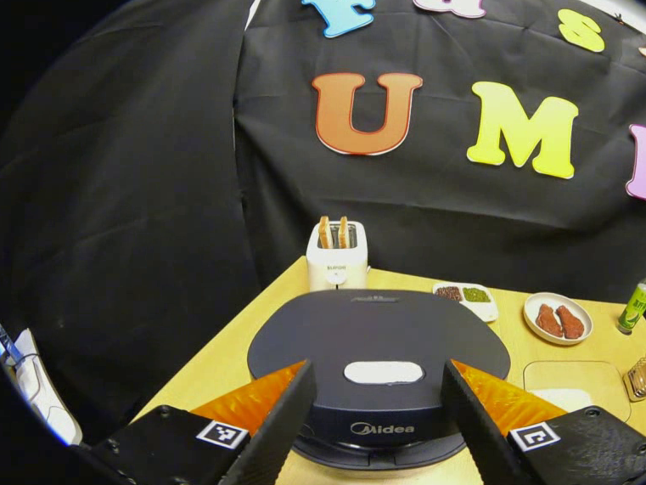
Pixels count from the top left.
Estimate the distance between the camera and the surface at column 504, row 401. Report lengths in cm. Round it.
Around 8 cm.
What's the range from the camera to the cream toaster at pixel column 337, row 257, in cm? Round it.
Its depth is about 47 cm.
At what distance from the camera does the surface at column 432, row 123 appear, in cm? Round it.
Approximately 61 cm.
How far off is the surface at column 507, row 433 from whoever took this picture, in cm? Round it.
Roughly 6 cm from the viewpoint.
Give the range difference of the surface at column 592, row 289 relative to the surface at column 424, row 399. Report lengths in cm. Round it.
The surface at column 592, row 289 is farther by 41 cm.
Is the surface at column 339, row 86 at less than 33 cm from the camera? Write 1 for yes and 0 for no.
0
Give me the range from the camera to the surface at column 233, row 127. Report lengths in cm. Round it.
That's 78 cm.
What's the length of the vector from the cream toaster at pixel column 337, row 257 to the surface at column 592, row 289, in cm? Round it.
About 83 cm apart.
